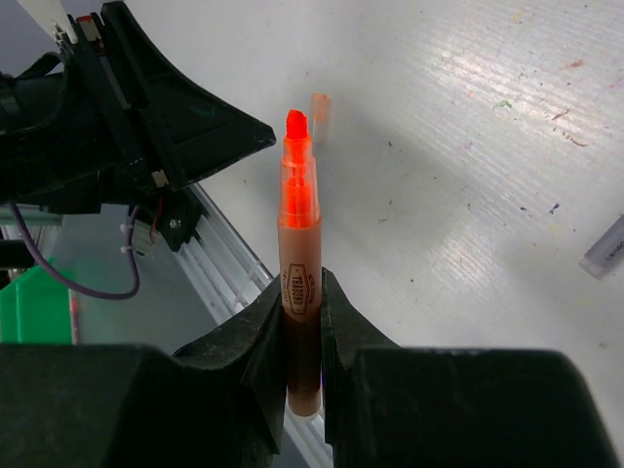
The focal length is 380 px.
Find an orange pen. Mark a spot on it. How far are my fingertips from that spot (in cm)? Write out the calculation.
Where the fingertips would meet: pixel (305, 279), depth ≈ 14.9 cm
Orange pen: pixel (299, 210), depth ≈ 8.8 cm
Forward = object depth - fingertip depth = 8.8 - 14.9 = -6.1 cm
Right of the fingertips ≈ 0.1 cm
Down from the fingertips ≈ -2.4 cm
Straight-line distance = sqrt(forward^2 + right^2 + down^2) = sqrt((-6.1)^2 + 0.1^2 + (-2.4)^2) = 6.6 cm
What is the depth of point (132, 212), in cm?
51.2
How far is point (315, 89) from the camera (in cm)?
32.5
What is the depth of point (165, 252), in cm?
47.4
